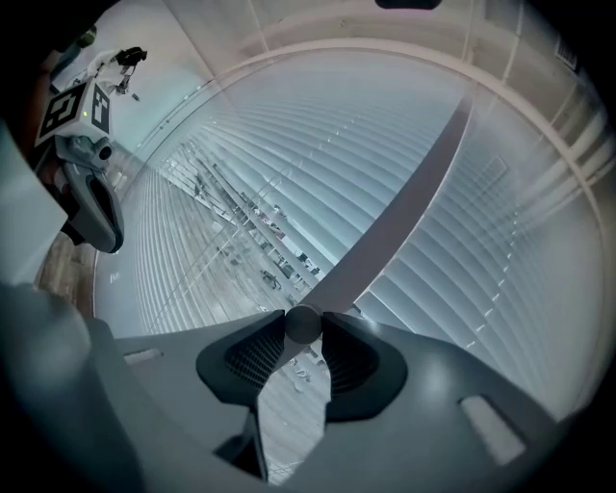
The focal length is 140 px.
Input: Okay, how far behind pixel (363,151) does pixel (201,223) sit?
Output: 0.040 meters
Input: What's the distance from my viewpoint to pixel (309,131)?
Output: 0.246 meters
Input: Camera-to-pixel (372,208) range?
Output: 0.166 meters
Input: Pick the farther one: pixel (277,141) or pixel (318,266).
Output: Pixel (277,141)
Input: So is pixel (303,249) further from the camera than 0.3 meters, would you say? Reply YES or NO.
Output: NO
